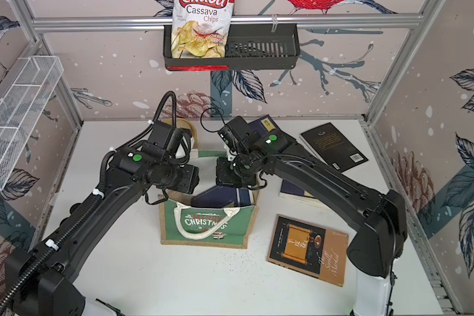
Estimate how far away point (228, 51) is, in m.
1.071
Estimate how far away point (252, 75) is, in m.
1.146
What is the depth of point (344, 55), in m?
1.074
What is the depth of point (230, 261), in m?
0.874
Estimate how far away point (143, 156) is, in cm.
55.6
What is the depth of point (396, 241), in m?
0.515
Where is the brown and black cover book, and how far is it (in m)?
(306, 247), 0.879 m
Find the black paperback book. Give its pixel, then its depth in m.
(326, 137), 1.150 m
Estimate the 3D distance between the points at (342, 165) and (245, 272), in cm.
50.8
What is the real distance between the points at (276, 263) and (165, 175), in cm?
45.1
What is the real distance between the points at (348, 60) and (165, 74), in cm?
65.7
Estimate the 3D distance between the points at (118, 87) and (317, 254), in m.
0.883
